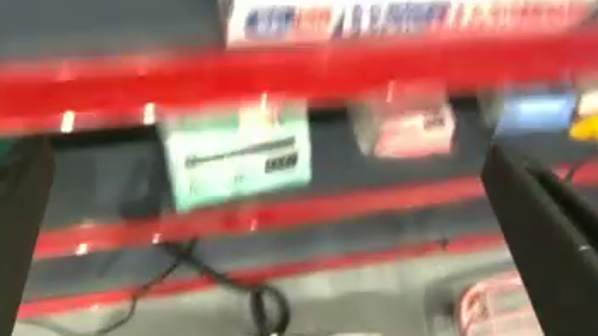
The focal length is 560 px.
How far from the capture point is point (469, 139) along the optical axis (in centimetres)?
83.2

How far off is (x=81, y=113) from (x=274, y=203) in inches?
16.71

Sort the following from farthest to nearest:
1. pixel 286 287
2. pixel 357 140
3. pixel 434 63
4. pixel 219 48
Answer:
pixel 286 287 → pixel 357 140 → pixel 434 63 → pixel 219 48

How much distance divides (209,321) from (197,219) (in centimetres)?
51.7

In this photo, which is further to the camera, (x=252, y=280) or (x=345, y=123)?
(x=252, y=280)

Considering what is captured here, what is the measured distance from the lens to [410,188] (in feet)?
2.57

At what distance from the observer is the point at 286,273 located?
1.13m

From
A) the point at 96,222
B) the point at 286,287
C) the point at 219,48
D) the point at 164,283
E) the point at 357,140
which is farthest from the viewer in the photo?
the point at 286,287

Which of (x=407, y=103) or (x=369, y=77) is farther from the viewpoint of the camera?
(x=407, y=103)

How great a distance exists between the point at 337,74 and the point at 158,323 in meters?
0.89

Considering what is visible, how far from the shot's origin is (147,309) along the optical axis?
1.09 metres

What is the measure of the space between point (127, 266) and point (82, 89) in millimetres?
773

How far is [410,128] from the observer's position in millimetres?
769

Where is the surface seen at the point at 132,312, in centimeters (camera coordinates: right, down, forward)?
(-33.3, 29.1, 107.9)

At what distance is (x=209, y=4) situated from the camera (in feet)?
1.01

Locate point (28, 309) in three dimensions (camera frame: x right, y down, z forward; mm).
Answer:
(-481, 253, 936)

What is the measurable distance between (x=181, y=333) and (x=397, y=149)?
0.61 m

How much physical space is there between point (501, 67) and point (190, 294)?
885 millimetres

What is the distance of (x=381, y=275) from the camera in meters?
1.27

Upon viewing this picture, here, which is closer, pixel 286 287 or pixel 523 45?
pixel 523 45

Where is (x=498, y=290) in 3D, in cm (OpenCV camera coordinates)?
(44.4, 28.0, 131.8)

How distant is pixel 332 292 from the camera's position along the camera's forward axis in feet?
4.04

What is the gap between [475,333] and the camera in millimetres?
1283
